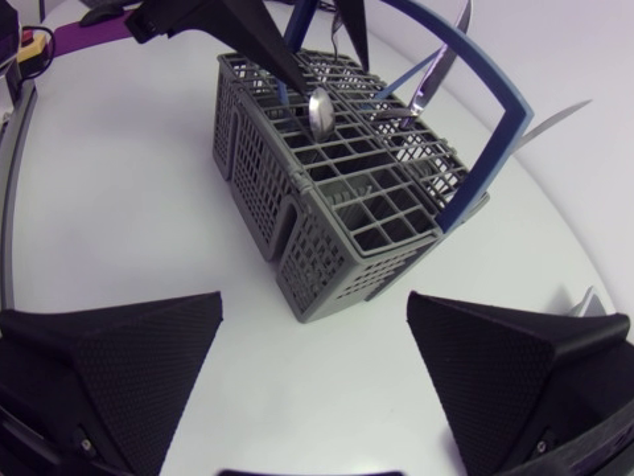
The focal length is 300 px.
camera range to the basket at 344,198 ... 16.0 cm
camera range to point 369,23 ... 76.5 cm
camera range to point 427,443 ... 20.5 cm
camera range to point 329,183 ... 16.5 cm
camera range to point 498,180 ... 48.1 cm
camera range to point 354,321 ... 25.5 cm
